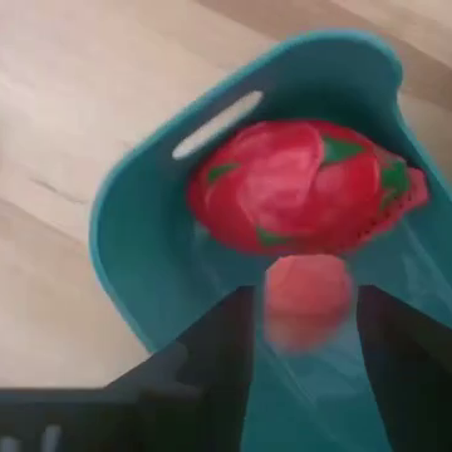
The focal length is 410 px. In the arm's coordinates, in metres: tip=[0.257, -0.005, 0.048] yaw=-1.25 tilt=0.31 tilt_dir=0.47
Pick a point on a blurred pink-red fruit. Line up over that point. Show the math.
Blurred pink-red fruit: pixel (308, 295)
Where the gripper would land: (312, 297)
Offset right in the image ≈ -0.002 m
Offset up in the image ≈ 0.002 m
Image right, in the arm's axes = (cos(yaw), sin(yaw)) = (cos(-1.25), sin(-1.25)) = (0.315, -0.949)
Image up, in the arm's axes = (-sin(yaw), cos(yaw)) = (0.949, 0.315)
Move = offset right · image right + offset up · image up = -0.002 · (0.315, -0.949) + 0.002 · (0.949, 0.315) = (0.001, 0.003) m
New position = tip + move = (0.257, -0.005) + (0.001, 0.003) = (0.258, -0.002) m
Length of the move = √(0.001² + 0.003²) = 0.003 m
Lined up to begin with (within 0.02 m)? 0.003 < 0.02, so yes
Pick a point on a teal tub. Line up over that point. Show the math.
Teal tub: pixel (145, 252)
Where the gripper would land: (312, 297)
Offset right in the image ≈ -0.054 m
Offset up in the image ≈ 0.009 m
Image right, in the arm's axes = (cos(yaw), sin(yaw)) = (cos(-1.25), sin(-1.25)) = (0.315, -0.949)
Image up, in the arm's axes = (-sin(yaw), cos(yaw)) = (0.949, 0.315)
Move = offset right · image right + offset up · image up = -0.054 · (0.315, -0.949) + 0.009 · (0.949, 0.315) = (-0.008, 0.054) m
New position = tip + move = (0.257, -0.005) + (-0.008, 0.054) = (0.249, 0.049) m
Length of the move = √((-0.008)² + 0.054²) = 0.055 m
Lined up to begin with (within 0.02 m)? 0.055 ≥ 0.02, so no
